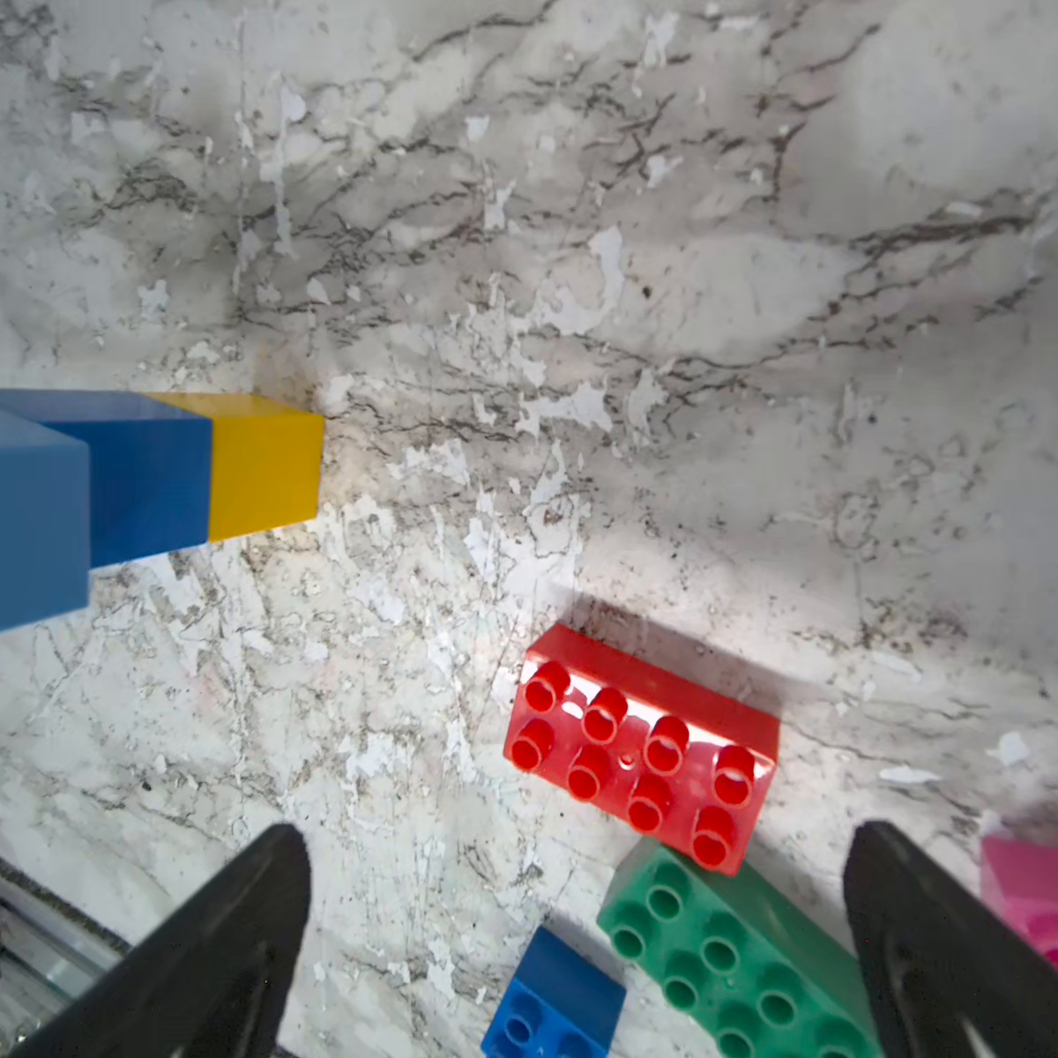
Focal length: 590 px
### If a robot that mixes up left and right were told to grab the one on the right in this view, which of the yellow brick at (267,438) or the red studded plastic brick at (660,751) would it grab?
The yellow brick

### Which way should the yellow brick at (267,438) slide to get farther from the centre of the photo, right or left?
Left

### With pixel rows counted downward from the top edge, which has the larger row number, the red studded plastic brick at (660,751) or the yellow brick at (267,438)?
The red studded plastic brick

